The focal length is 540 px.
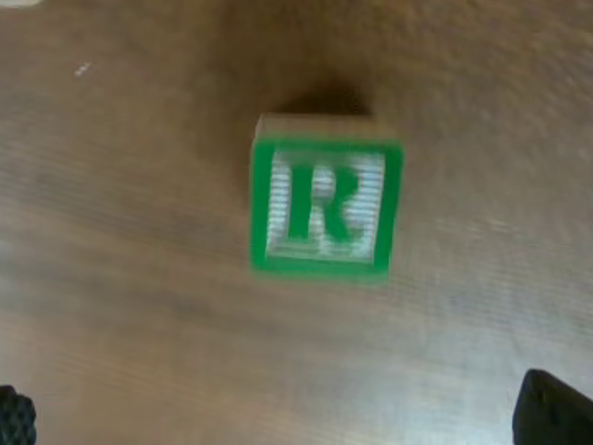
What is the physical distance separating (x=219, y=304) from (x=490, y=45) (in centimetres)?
9.8

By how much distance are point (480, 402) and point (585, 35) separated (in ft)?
0.35

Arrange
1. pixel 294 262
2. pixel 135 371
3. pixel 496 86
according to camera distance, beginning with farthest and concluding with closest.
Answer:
pixel 135 371 > pixel 496 86 > pixel 294 262

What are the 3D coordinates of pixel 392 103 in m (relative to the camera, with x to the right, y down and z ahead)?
(0.024, -0.030, 0.138)

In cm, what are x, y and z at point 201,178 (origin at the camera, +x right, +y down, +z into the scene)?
(-2.6, -1.2, 14.2)

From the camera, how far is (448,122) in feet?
0.46

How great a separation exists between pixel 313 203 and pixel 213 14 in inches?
2.19

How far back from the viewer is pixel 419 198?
146 mm

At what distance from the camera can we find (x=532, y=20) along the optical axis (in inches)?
5.24

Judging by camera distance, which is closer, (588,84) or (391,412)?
(588,84)

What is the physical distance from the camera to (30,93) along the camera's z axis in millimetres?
134

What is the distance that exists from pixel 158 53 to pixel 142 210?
1.64 inches

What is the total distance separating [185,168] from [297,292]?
4.7cm

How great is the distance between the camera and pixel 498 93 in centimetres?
13.8

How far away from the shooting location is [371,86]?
0.14m

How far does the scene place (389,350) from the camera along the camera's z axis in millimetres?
160

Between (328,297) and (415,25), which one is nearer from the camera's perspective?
(415,25)

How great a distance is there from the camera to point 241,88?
0.14m

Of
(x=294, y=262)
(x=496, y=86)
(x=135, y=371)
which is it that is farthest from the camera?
(x=135, y=371)

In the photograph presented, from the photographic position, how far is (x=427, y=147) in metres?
0.14

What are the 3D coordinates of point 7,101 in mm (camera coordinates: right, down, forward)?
(-76, -32, 134)

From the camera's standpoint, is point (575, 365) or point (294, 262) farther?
point (575, 365)

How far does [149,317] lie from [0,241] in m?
0.05
